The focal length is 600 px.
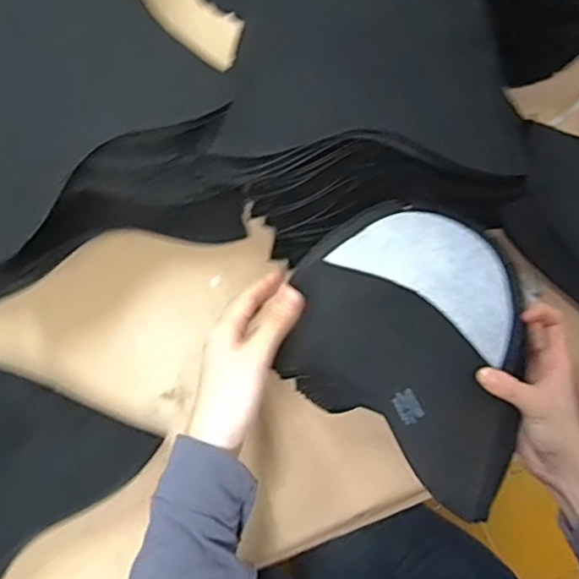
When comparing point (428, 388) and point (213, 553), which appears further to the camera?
point (428, 388)

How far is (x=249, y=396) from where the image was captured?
16.69 inches

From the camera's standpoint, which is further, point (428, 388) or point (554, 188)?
point (554, 188)

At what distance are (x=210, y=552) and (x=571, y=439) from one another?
28.1 cm

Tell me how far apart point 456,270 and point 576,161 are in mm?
219

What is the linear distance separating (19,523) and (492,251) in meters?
0.444

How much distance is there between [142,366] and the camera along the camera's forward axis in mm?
574

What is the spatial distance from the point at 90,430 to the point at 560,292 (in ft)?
1.476

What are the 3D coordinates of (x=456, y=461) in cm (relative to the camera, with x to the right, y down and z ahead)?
(12.7, 12.8, 45.7)

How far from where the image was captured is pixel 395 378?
46.7 centimetres

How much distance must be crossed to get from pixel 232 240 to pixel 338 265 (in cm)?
14.1

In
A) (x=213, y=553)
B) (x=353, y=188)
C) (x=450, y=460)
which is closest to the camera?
(x=213, y=553)

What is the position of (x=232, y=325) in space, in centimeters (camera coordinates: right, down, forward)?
(-4.2, 2.6, 45.7)

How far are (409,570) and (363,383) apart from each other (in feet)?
0.848

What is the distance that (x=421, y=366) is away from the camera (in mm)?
471

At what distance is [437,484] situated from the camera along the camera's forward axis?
1.487ft

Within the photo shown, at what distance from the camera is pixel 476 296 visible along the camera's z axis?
48.9cm

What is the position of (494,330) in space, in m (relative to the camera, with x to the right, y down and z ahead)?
(0.166, 0.032, 0.476)

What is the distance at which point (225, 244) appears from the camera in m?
0.609

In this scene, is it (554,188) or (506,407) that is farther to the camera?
(554,188)

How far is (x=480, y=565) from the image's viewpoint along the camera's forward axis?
0.613 meters

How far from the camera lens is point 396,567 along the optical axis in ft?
2.036

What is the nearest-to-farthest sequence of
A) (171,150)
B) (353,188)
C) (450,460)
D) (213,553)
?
(213,553), (450,460), (171,150), (353,188)
